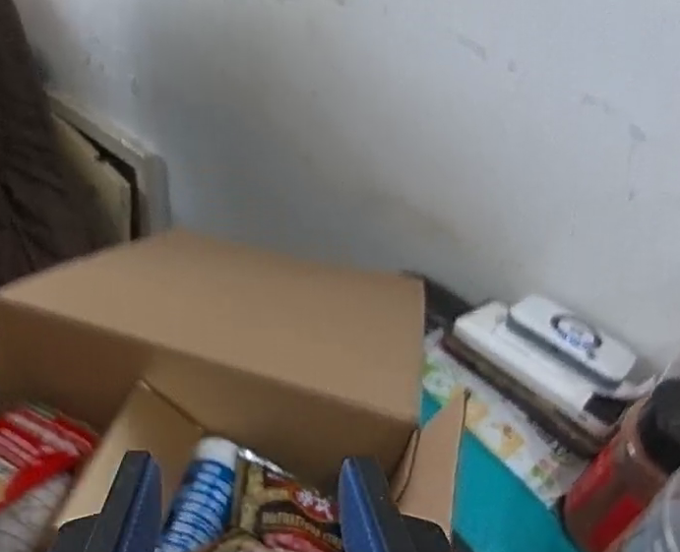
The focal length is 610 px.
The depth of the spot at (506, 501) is 13.4 in.
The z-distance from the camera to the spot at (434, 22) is 17.2 in.
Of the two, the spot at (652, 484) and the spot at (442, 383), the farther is the spot at (442, 383).
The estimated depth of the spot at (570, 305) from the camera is 17.4 in.
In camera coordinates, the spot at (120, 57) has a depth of 30.7 in.
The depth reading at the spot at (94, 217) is 35.8 in.
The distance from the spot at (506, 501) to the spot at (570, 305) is 6.6 in.
